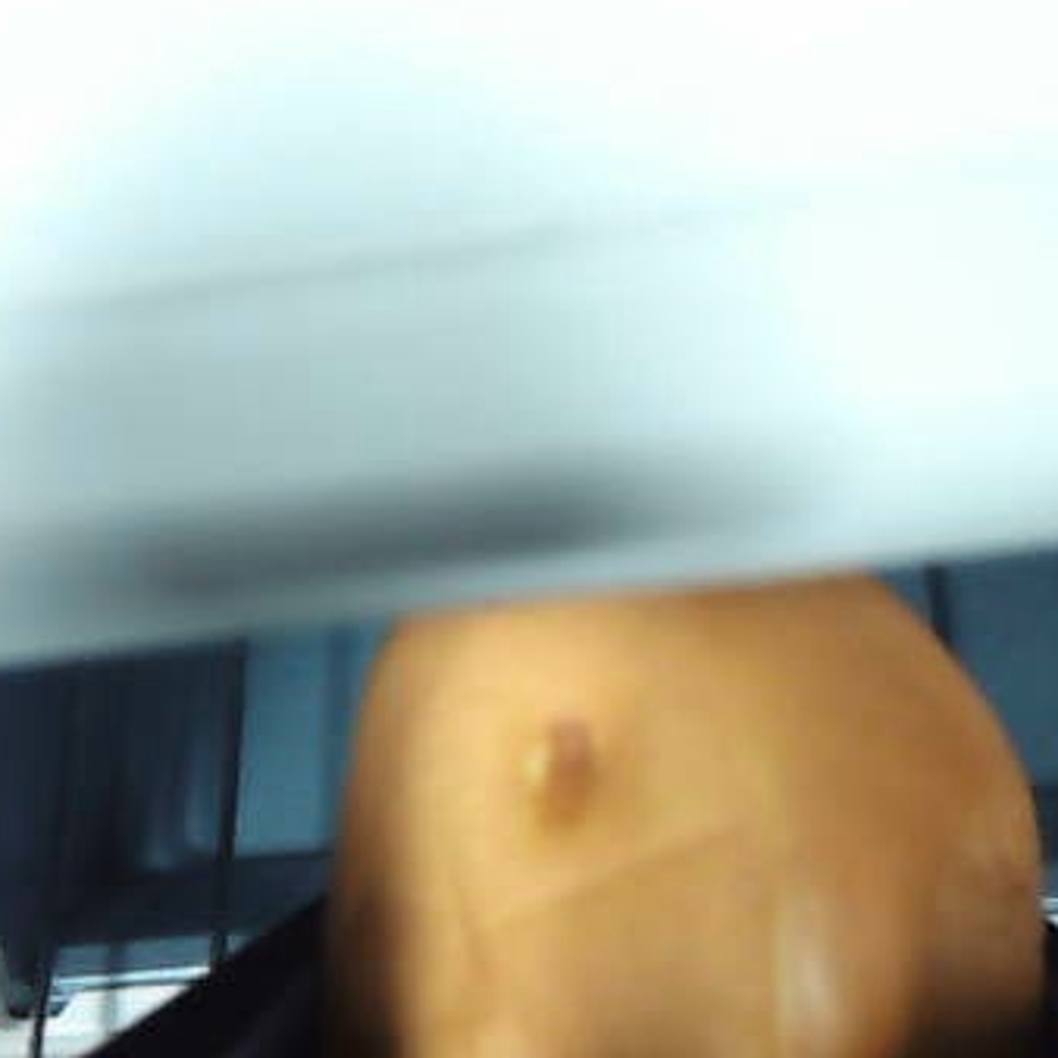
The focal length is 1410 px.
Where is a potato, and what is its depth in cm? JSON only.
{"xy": [683, 909], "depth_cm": 9.5}
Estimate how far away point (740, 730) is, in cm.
9.8
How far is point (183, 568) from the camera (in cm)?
7.6
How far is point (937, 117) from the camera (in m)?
0.06
